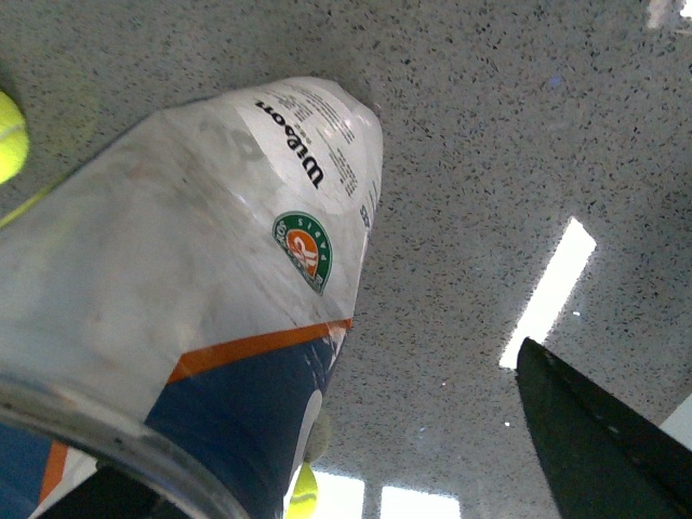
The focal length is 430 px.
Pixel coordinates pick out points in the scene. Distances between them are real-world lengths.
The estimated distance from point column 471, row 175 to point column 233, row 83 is 136 millimetres.
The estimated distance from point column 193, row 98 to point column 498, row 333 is 237 millimetres.
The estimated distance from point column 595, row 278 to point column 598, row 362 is 71 millimetres.
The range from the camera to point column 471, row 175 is 232 millimetres.
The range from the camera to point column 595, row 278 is 256 millimetres.
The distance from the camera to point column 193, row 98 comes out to 233 millimetres.
